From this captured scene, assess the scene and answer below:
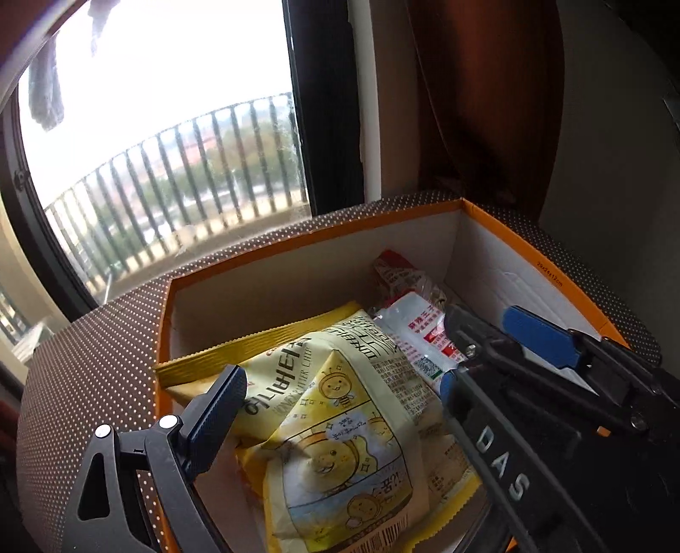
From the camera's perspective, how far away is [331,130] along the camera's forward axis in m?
0.479

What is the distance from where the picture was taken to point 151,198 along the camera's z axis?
44.9 centimetres

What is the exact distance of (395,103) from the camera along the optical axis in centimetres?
38.6

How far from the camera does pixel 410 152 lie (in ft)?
1.520

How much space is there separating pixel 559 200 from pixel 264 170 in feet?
2.294

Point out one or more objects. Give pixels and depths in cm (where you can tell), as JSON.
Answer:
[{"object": "balcony railing", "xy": [169, 169], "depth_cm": 43.5}, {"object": "orange-rimmed cardboard box", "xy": [297, 244]}, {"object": "yellow honey butter chip bag", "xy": [340, 425]}, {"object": "red snack packet", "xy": [395, 272]}, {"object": "brown curtain", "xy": [475, 106], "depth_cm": 32.1}]

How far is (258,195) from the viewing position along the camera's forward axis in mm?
578

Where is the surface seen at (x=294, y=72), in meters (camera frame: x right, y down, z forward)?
(-0.098, -0.447, 0.380)

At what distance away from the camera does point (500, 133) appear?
1.096 feet

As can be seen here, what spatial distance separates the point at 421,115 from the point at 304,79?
0.808 ft

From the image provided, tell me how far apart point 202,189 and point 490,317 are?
0.611 m

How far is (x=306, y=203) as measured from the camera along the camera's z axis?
641 millimetres

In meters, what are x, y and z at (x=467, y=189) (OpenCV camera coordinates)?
(0.261, -0.217, 0.473)

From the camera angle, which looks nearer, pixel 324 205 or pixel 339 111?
pixel 339 111

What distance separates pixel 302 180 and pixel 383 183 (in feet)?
0.694

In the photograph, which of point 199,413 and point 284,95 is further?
point 284,95

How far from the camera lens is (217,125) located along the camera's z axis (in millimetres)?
425
